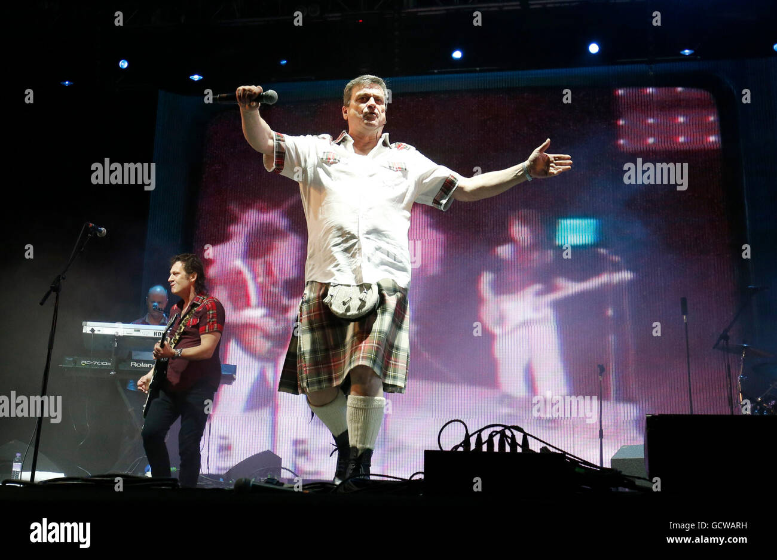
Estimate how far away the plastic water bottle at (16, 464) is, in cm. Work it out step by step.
Opposite edges: (18, 452), (15, 479)
True span ≈ 22.4 cm
Span in pixels = √((18 - 15)² + (479 - 452)²) = 27 px
Focal length ≈ 700 px
Distance = focal length · true span / span in pixels = 700 · 22.4 / 27 = 580.7 cm
